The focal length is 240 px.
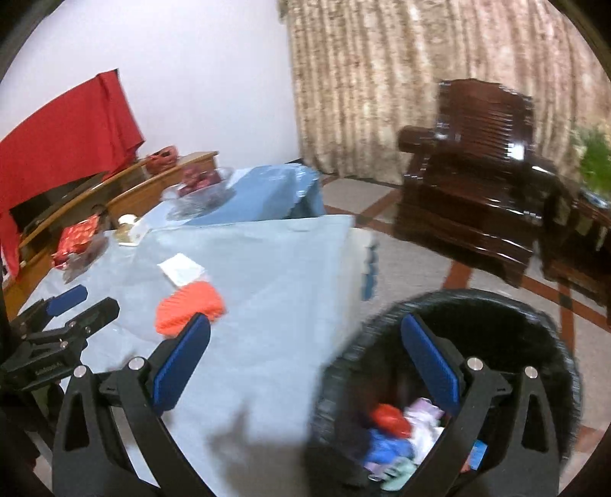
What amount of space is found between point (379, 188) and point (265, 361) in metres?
1.93

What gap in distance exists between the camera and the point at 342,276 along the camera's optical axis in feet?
1.12

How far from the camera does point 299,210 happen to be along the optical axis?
97.4cm

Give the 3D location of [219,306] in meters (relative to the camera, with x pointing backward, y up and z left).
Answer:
(-0.317, -0.080, 0.127)

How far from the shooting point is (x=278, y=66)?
1.83 m

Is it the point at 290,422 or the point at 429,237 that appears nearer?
the point at 290,422

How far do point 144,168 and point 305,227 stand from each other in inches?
54.73

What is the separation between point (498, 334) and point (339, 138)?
2.21 metres

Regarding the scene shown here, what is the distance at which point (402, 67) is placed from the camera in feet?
4.32

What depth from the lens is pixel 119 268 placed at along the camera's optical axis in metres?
0.48

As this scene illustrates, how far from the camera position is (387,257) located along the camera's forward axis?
1157mm

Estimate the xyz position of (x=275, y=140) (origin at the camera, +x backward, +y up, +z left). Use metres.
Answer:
(-2.190, 1.121, 0.323)

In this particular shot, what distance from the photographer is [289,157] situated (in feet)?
7.88

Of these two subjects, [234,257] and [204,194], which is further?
[204,194]

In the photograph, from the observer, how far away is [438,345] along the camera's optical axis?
0.08 metres

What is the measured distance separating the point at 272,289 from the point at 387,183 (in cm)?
195.4

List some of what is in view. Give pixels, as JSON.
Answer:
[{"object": "black-lined trash bin", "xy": [535, 306]}]

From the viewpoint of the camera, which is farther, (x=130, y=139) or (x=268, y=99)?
(x=268, y=99)
